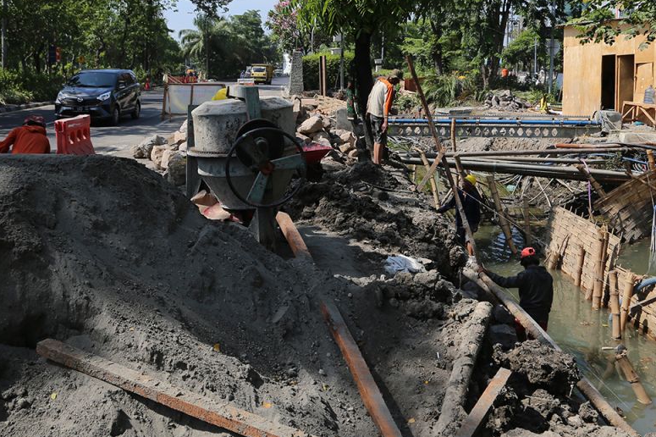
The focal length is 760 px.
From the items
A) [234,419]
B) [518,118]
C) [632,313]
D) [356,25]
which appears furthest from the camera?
[518,118]

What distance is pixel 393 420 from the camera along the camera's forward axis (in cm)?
459

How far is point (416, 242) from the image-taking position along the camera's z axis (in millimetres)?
9021

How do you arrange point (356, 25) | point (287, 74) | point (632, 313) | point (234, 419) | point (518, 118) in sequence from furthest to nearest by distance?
1. point (287, 74)
2. point (518, 118)
3. point (356, 25)
4. point (632, 313)
5. point (234, 419)

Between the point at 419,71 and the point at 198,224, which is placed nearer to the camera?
the point at 198,224

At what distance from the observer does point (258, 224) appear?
7171 millimetres

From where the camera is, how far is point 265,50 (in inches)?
2957

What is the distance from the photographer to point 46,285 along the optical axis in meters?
4.43

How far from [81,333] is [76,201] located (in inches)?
42.5

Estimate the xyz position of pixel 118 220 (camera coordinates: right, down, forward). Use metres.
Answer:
(-1.46, 0.01, 5.29)

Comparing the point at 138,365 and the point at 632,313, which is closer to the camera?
the point at 138,365

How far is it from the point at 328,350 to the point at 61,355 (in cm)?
194

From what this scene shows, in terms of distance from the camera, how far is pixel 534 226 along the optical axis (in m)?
15.8

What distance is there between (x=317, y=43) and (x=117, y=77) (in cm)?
2716

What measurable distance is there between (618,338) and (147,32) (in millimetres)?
34201

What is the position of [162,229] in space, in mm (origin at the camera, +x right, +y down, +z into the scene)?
(-1209, 76, 5546)

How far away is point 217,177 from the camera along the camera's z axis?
7264 millimetres

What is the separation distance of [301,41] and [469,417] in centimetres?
4431

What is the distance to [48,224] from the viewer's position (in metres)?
4.79

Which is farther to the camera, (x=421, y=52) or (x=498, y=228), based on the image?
(x=421, y=52)

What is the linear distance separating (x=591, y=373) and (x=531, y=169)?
15.7ft

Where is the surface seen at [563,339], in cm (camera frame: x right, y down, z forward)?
(322, 165, 1057)

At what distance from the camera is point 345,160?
47.3ft
